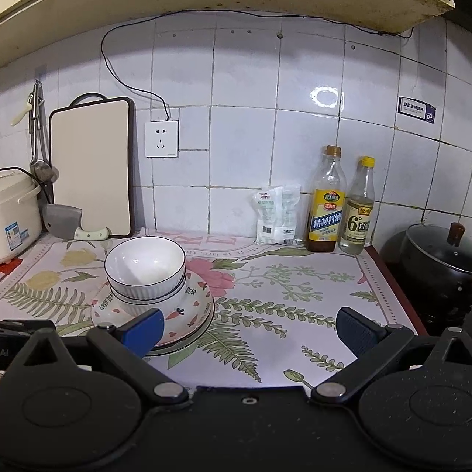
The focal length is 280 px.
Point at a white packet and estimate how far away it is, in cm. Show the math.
Location: (276, 203)
Opposite edges: (276, 186), (276, 243)
Apparent size = 243 − 186 = 57 px
Physical size ≈ 13.7 cm
Depth = focal length × physical size / apparent size = 280 × 13.7 / 57 = 67.3 cm
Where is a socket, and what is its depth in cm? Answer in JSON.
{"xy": [161, 135], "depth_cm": 60.9}
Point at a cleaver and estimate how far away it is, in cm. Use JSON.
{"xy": [61, 218], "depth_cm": 65.4}
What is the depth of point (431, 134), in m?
0.567
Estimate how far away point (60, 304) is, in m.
0.439
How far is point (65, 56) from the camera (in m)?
0.486
